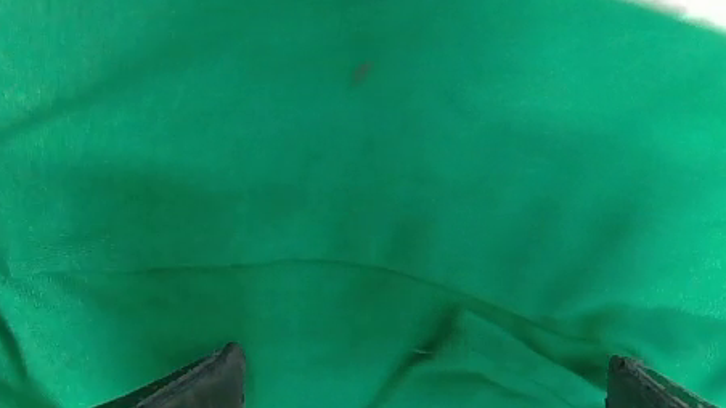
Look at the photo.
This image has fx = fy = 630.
With respect to the fingers, the green cloth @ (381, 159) is located on the left.
The axial distance from the jaws to the green cloth is four centimetres.
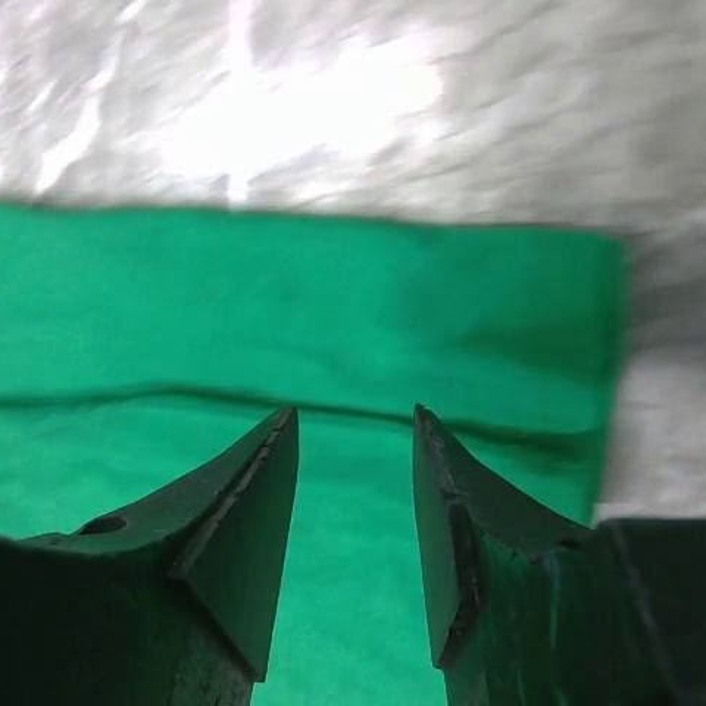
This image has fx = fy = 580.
With respect to the fingers, the green cloth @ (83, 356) is located on the left.
The axial distance from the jaws to the green cloth is six centimetres.
